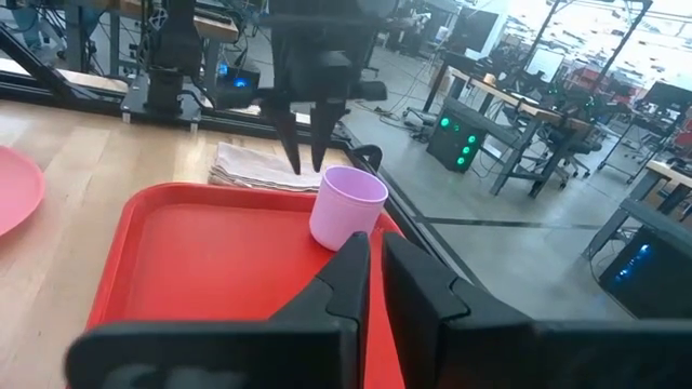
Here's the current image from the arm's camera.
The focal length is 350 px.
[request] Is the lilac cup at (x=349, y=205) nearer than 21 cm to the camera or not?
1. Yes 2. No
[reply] 2. No
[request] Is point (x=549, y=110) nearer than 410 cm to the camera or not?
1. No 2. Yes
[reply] 2. Yes
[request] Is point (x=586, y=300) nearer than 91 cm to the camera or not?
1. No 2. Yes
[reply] 1. No
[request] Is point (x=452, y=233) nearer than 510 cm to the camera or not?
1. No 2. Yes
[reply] 2. Yes
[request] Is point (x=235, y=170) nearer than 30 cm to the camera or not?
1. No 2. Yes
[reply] 1. No
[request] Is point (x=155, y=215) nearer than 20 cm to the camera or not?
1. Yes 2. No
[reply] 2. No
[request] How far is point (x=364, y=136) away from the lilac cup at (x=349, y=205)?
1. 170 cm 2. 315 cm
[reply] 2. 315 cm
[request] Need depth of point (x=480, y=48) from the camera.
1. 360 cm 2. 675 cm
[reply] 1. 360 cm
